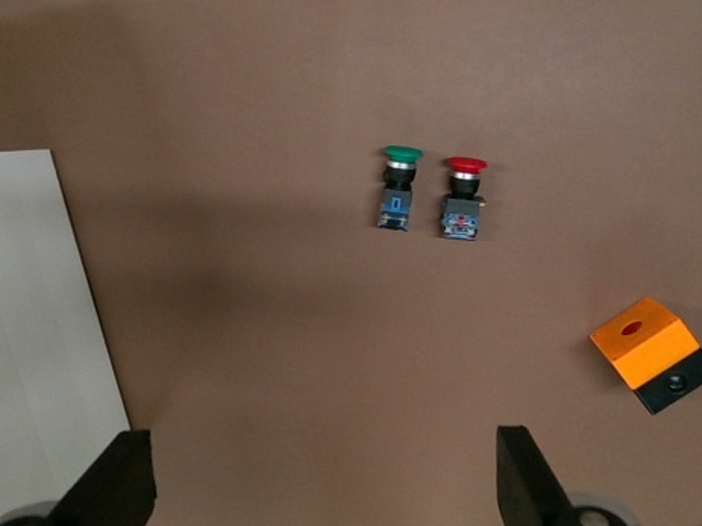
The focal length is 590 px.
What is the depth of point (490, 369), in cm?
62.2
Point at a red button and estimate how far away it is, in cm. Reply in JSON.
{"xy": [469, 165], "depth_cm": 56.2}
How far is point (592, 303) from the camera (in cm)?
60.0
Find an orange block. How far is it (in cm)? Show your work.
Location: (648, 337)
Endpoints: (611, 363), (678, 319)
Apparent size = √((678 − 611)² + (363 − 319)²) = 80 px
Physical size ≈ 7.1 cm
Depth = focal length × physical size ÷ apparent size = 590 × 7.1 ÷ 80 = 52.4 cm
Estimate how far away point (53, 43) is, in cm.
59.9
